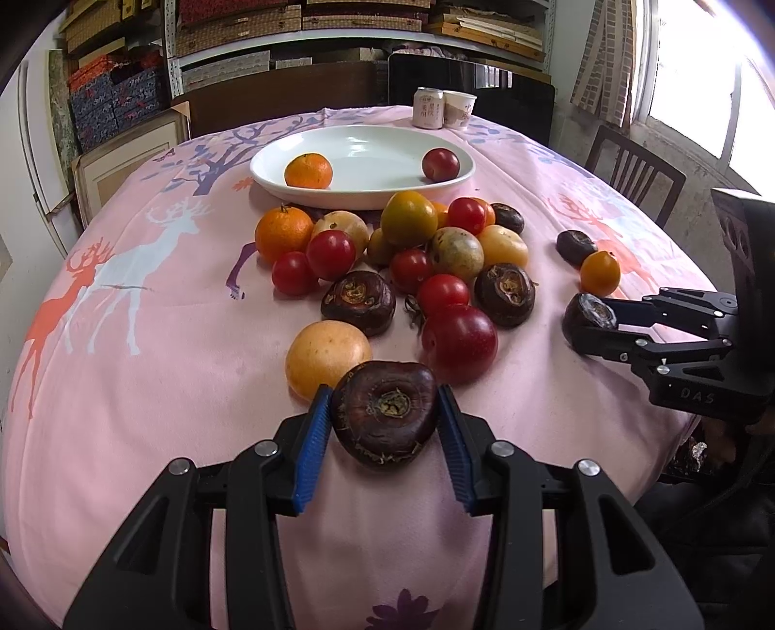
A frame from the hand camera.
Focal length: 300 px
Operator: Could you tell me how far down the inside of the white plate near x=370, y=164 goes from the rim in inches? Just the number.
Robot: 1.2
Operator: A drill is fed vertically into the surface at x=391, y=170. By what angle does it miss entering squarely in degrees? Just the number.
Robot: 4
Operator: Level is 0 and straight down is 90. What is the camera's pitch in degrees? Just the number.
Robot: 48
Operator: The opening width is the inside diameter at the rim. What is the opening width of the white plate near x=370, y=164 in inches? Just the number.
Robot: 9.8
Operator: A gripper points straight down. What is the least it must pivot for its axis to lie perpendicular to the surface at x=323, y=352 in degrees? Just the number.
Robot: 8
